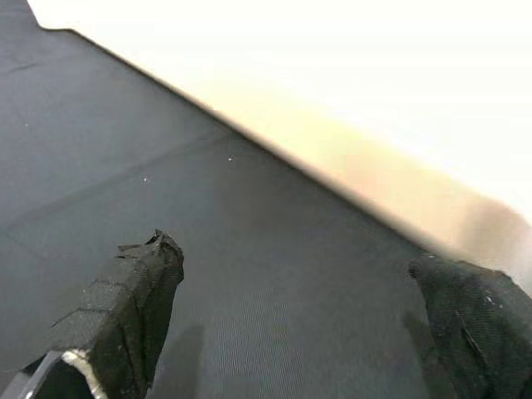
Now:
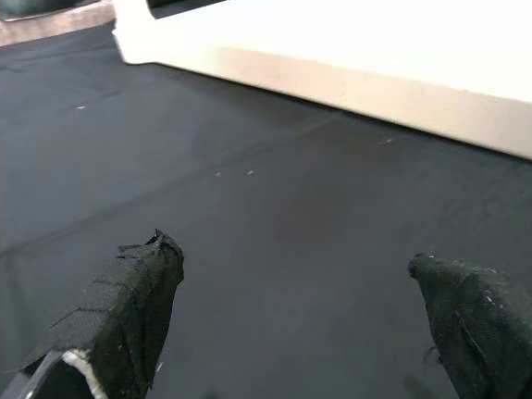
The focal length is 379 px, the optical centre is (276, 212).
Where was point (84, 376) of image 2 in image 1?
on the gripper
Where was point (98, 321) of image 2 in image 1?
on the gripper
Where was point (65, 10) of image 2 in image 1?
out of view
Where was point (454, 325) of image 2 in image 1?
on the gripper
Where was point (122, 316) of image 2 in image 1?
on the gripper
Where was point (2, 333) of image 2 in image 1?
out of view
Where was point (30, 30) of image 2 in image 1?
out of view
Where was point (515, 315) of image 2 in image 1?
on the gripper
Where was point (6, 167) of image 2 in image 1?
out of view
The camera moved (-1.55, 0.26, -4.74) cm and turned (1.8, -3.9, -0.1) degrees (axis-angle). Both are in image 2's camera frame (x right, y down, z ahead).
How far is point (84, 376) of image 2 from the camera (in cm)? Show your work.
Same point in image 1: it moves with the camera, so can't triangulate
Depth by eye ≈ 6.0 cm
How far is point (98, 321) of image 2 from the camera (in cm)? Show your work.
Same point in image 1: it moves with the camera, so can't triangulate
Depth by eye ≈ 6.3 cm
